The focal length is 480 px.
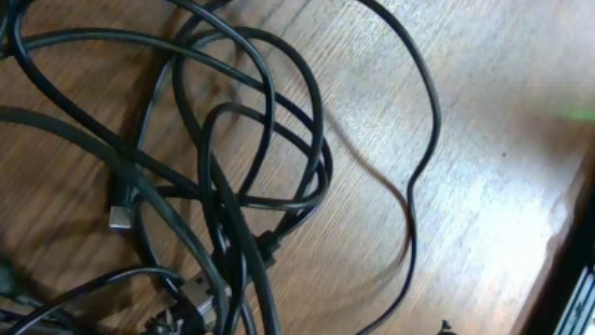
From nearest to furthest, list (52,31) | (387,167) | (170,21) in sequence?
(52,31), (170,21), (387,167)

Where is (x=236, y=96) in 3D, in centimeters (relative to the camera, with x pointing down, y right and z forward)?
(-2.8, -2.4, 19.6)

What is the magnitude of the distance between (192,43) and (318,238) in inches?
4.25

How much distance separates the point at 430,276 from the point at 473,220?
0.049 m

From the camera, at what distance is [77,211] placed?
0.547ft

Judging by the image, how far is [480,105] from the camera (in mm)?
293

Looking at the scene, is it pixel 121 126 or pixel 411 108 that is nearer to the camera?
pixel 121 126

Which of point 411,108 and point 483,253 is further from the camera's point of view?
point 483,253

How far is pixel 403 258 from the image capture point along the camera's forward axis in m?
0.274

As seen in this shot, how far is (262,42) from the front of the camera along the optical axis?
0.651 ft

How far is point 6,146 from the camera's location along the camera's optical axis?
0.152 m

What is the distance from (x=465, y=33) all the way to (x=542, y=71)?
0.094 m

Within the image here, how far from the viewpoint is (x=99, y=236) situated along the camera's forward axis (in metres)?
0.172

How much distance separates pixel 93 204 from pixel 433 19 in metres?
0.191

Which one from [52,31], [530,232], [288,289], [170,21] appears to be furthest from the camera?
[530,232]

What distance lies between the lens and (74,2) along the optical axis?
157mm

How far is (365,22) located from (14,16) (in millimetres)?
145

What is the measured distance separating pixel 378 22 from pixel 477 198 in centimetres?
14.0

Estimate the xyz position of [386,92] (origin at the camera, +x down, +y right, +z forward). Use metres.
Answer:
(-0.038, 0.045, 0.243)

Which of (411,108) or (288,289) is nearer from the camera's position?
(288,289)

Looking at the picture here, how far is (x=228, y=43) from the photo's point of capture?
7.48 inches

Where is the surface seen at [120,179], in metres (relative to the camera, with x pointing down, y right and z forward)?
(0.004, -0.063, 0.173)

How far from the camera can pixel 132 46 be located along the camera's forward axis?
0.169 metres
